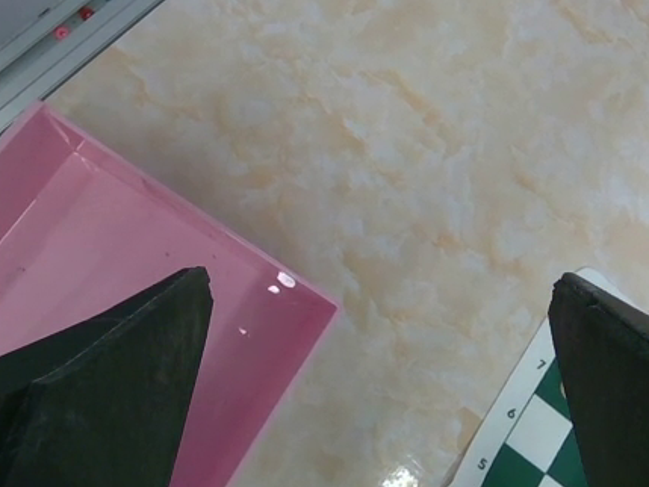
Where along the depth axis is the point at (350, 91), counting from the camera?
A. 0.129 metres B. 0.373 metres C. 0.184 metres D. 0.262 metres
B
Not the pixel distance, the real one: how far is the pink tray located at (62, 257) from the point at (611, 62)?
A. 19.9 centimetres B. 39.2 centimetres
B
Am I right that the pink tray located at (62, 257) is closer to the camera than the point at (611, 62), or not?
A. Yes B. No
A
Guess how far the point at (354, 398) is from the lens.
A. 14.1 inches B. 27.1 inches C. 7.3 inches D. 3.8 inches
A
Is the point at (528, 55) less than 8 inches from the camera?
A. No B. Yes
A
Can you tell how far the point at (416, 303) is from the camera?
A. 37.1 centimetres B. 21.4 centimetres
A
